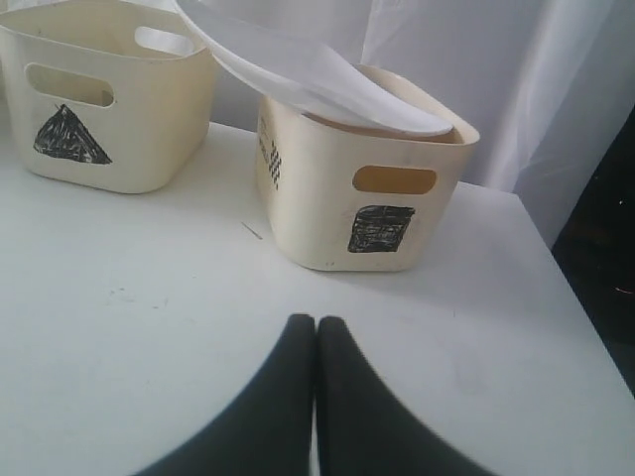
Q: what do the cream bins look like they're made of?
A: probably smooth molded plastic
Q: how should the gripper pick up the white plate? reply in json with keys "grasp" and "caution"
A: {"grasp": "pinch the rim where it sticks out past the bin", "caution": "lift slowly and keep it steady, since it's resting at a tilt and could slide"}
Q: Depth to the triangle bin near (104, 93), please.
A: ~461 millimetres.
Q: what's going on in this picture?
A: two cream bins with black shapes on them sit on a white table in front of a pale sheer curtain, with a white plate resting tilted on the right one and dark gripper fingers at the bottom.
